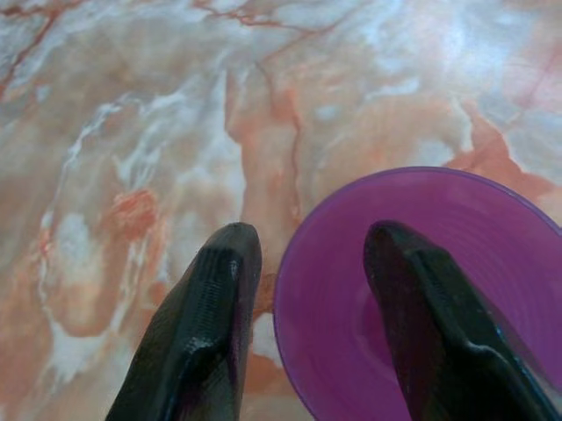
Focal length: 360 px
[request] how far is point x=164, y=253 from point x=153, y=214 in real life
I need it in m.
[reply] 0.030
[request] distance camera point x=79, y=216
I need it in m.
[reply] 0.256
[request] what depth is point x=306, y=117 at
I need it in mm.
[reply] 219
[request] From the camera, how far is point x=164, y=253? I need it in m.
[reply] 0.217
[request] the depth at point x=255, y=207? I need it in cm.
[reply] 20.8
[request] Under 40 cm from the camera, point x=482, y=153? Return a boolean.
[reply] True
